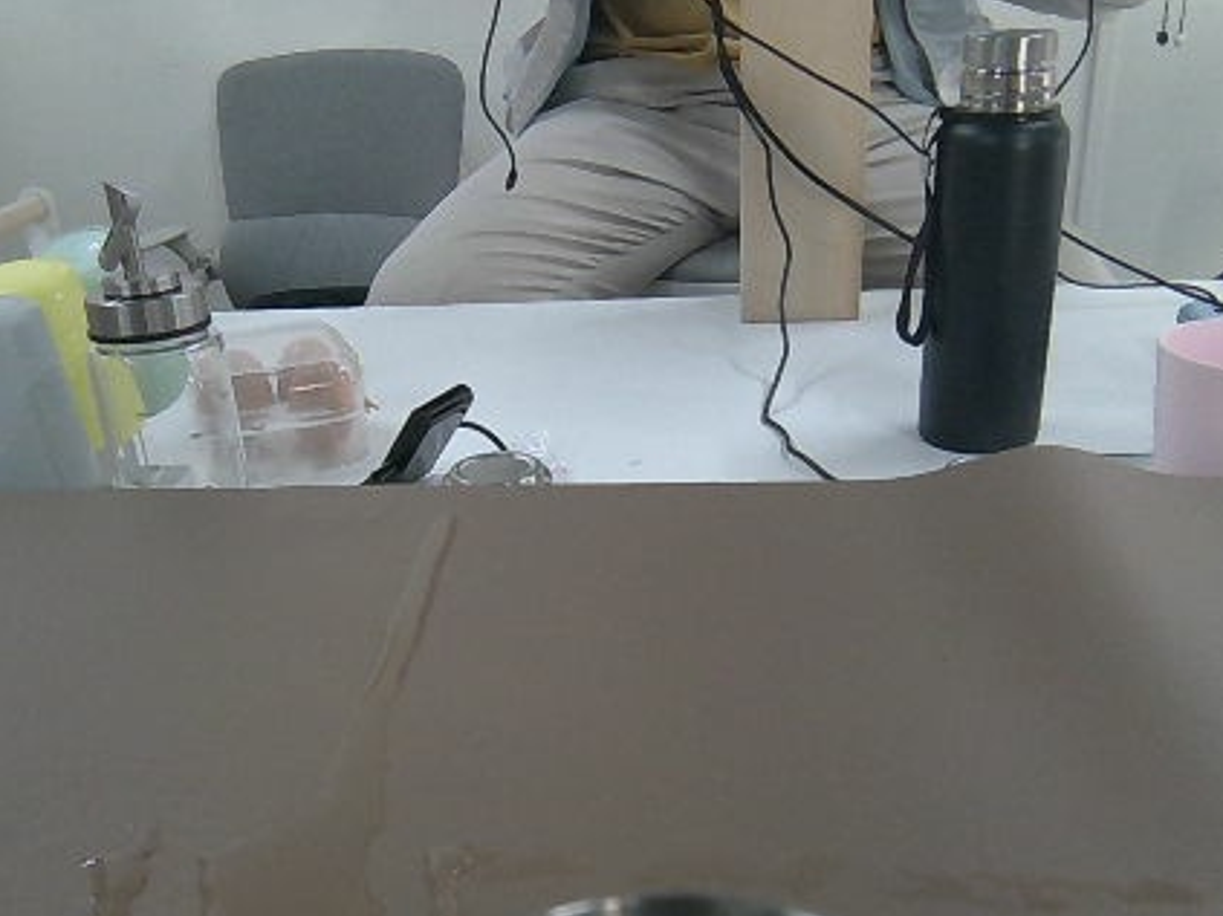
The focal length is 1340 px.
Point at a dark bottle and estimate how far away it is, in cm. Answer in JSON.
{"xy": [1001, 145], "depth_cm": 72.0}
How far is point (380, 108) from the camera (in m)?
2.149
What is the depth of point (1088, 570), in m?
0.423
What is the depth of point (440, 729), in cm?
36.6
